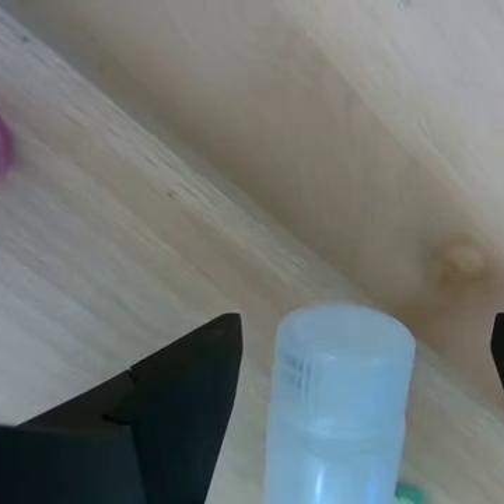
How far would my fingertips travel in a straight line to get to the small whitish medicine bottle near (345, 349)? Use inches. Answer: Roughly 0.5 inches.
